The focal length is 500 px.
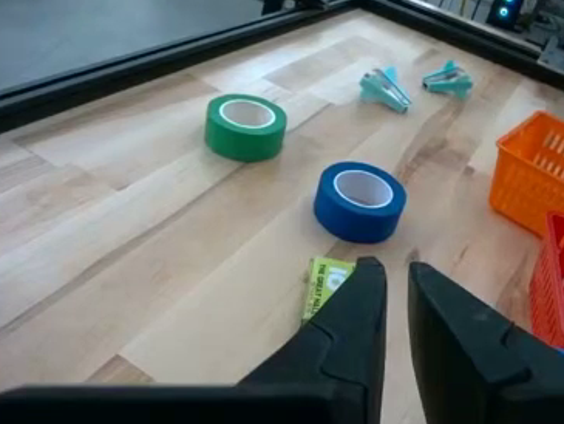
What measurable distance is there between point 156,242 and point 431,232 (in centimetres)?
19.3

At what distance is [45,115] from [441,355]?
0.373 metres

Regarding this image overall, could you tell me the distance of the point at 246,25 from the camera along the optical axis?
59.6cm

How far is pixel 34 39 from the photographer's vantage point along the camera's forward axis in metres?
2.175

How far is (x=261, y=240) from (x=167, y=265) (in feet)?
0.183

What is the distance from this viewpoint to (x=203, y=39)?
52.8 cm

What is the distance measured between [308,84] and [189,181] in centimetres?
23.3

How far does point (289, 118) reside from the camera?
0.460 meters

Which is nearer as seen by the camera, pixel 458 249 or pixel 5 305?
pixel 5 305

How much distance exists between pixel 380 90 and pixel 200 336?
1.188 feet

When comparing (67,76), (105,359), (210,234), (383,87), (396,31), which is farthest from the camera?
(396,31)

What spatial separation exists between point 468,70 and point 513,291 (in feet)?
1.385

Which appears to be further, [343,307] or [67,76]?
[67,76]

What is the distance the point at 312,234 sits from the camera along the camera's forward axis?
32.7 cm

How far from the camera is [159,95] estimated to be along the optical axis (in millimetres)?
418

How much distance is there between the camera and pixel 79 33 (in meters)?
2.277

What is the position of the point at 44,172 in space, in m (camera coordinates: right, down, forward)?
(-0.142, -0.024, 0.324)

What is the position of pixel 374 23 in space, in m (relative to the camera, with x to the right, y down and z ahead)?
(0.139, -0.281, 0.728)

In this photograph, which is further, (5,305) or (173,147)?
(173,147)

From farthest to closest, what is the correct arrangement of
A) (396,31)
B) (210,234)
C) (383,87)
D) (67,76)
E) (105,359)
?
(396,31), (383,87), (67,76), (210,234), (105,359)

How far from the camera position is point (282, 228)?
1.035 ft

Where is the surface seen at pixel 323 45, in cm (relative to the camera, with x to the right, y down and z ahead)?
(5.2, -20.3, 60.2)

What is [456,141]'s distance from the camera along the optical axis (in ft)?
1.536
